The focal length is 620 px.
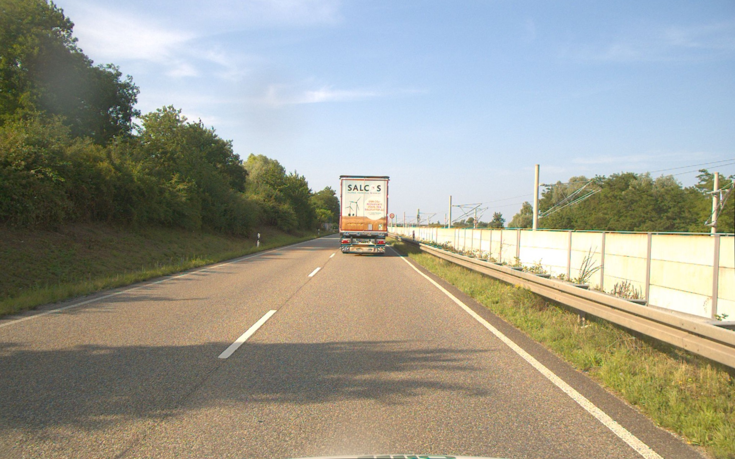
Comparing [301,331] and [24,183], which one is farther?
[24,183]

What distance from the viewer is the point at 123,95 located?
54097 mm

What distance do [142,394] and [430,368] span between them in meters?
3.02

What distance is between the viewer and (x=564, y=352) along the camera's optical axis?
25.1 feet

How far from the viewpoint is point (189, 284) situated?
1626 cm

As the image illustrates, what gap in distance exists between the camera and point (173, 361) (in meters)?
7.11

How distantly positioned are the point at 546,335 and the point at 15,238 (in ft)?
56.4

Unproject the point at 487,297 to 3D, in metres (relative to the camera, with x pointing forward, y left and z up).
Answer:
(13.07, -2.42, -1.43)

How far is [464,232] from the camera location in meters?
73.3

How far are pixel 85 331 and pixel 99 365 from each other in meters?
2.39

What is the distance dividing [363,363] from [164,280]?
1129 cm

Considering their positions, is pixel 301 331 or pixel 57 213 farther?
pixel 57 213

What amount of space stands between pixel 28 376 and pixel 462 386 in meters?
4.37

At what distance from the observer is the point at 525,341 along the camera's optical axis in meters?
8.71

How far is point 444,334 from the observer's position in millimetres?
9112

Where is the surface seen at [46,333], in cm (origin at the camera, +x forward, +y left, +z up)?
(880, 466, -146)

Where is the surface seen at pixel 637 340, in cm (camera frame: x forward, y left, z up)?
(776, -331, -138)

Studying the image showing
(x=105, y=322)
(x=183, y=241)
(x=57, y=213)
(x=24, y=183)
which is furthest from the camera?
(x=183, y=241)

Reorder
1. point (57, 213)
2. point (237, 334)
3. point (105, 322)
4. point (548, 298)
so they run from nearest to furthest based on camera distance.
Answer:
point (237, 334), point (105, 322), point (548, 298), point (57, 213)

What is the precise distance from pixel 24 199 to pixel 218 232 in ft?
74.1

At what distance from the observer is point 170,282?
1656 cm

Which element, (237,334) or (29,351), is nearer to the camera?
(29,351)

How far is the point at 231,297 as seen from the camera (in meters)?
13.6
